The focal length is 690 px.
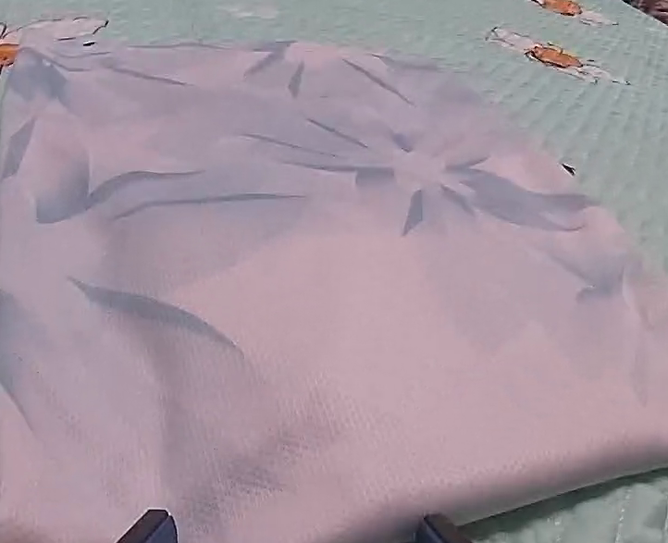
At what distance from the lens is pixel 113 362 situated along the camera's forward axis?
0.178 m

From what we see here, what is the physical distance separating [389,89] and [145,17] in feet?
0.739

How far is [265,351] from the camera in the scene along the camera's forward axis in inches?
7.28

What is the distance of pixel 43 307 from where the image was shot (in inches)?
7.53

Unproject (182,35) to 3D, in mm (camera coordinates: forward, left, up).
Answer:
(473, 106, 173)

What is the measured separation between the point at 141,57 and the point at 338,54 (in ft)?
0.416

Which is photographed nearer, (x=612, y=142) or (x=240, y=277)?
(x=240, y=277)

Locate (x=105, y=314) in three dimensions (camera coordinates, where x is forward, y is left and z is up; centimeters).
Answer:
(19.2, 6.6, -1.2)

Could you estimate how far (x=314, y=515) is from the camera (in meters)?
0.149

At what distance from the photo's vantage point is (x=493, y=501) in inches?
6.35

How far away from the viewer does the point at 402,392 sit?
0.590 feet

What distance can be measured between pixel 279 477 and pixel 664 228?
293mm

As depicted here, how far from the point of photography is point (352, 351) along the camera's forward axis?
0.188 m

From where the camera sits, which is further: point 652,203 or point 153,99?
point 652,203

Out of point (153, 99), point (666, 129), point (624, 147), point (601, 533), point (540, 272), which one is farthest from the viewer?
point (666, 129)

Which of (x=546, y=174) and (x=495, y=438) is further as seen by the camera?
(x=546, y=174)

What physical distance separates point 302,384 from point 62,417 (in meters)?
0.062

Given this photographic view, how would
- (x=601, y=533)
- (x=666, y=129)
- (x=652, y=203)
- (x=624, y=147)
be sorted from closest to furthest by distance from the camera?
(x=601, y=533), (x=652, y=203), (x=624, y=147), (x=666, y=129)

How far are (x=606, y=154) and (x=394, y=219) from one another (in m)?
0.256

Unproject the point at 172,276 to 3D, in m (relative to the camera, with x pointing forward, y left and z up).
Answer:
(0.209, 0.050, -0.001)

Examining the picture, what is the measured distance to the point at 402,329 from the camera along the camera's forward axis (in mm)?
200

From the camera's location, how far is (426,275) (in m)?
0.224

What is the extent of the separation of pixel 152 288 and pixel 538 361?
119mm
